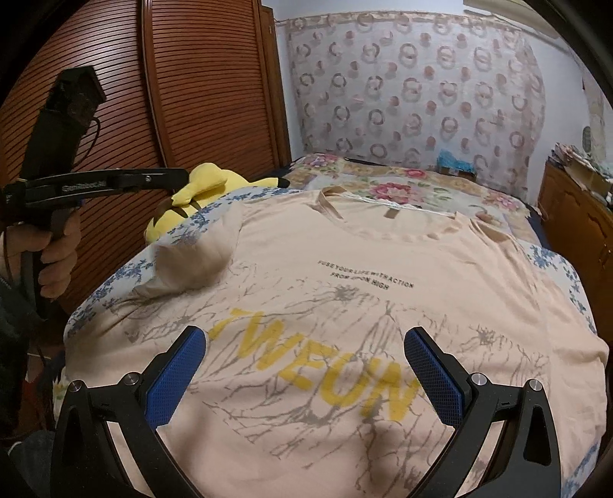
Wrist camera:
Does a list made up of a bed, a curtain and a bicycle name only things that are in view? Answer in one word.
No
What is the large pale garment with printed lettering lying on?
It is spread out on the bed.
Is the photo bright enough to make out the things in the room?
Yes, the room is bright enough to see things clearly.
Estimate the camera's range to point [375, 297]. Give it in centimeters. Answer in JSON.
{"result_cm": 23.1}
